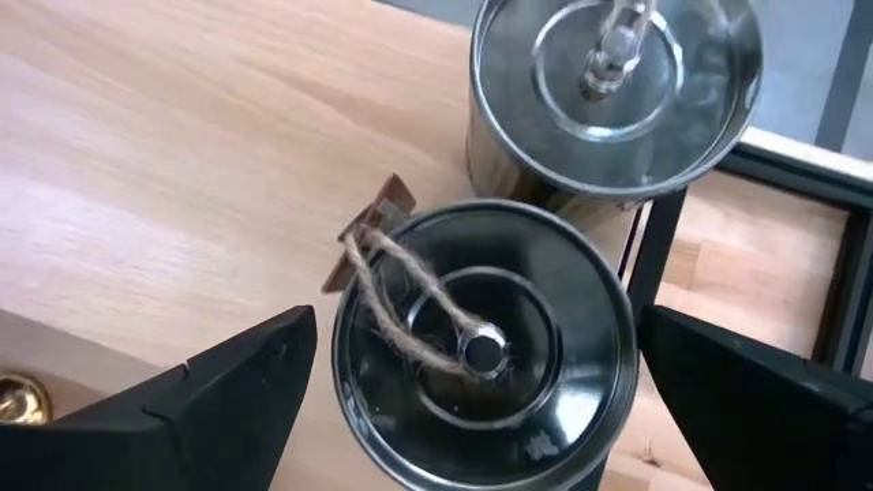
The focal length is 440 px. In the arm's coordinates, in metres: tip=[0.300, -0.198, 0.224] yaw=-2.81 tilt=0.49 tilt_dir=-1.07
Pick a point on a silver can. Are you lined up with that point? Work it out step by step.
Silver can: at (607, 116)
Spot straight below the gripper: (488, 313)
Error right in the image ≈ 0.032 m
Error up in the image ≈ 0.054 m
Image right, in the arm's axes = (cos(yaw), sin(yaw)) = (cos(-2.81), sin(-2.81)) = (-0.946, -0.326)
Image up, in the arm's axes = (-sin(yaw), cos(yaw)) = (0.326, -0.946)
Move = error right × image right + error up × image up = 0.032 × (-0.946, -0.326) + 0.054 × (0.326, -0.946) = (-0.013, -0.062) m
Target = tip + move = (0.300, -0.198) + (-0.013, -0.062) = (0.287, -0.260) m
Distance to move = √((-0.013)² + (-0.062)²) = 0.063 m
Lined up (within 0.02 m)? 0.063 ≥ 0.02, so no
